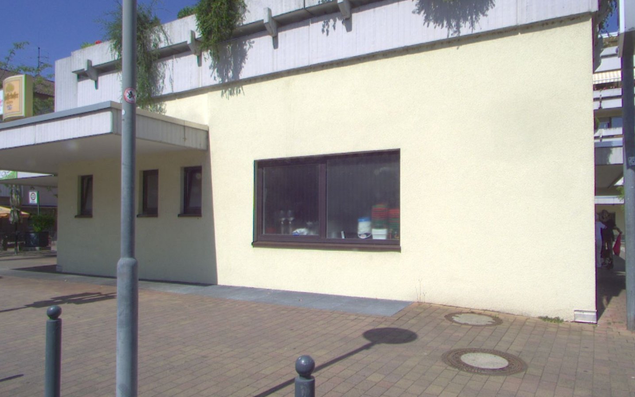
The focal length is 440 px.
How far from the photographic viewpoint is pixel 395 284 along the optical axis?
6767 mm

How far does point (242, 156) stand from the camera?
8.54 meters

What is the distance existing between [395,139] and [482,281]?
8.05 feet

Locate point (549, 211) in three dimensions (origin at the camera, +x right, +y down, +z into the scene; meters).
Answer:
(3.13, 0.17, 5.72)

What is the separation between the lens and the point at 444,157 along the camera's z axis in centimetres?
648

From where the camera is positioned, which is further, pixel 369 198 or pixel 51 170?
pixel 51 170

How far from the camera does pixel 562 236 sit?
562 cm

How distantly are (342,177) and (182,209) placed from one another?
388 centimetres

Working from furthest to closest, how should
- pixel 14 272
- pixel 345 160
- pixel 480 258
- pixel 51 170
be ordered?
pixel 51 170 → pixel 14 272 → pixel 345 160 → pixel 480 258

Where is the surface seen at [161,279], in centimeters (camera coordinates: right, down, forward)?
(-336, 168, 956)

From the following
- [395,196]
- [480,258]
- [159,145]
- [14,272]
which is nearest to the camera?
[480,258]

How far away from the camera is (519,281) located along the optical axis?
585 cm

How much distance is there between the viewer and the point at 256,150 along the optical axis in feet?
27.5

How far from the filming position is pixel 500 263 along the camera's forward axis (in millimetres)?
6002

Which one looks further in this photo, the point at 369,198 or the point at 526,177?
the point at 369,198

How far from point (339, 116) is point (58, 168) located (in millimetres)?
9377

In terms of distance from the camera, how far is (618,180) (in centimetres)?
1379

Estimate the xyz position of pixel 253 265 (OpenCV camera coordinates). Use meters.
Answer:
(-1.19, 1.21, 8.27)

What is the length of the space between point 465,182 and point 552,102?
5.05ft

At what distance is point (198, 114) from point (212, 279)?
329 cm

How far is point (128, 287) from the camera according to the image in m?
8.49

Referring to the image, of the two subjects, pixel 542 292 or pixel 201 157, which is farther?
pixel 201 157

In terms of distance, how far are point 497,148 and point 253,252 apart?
4666 mm
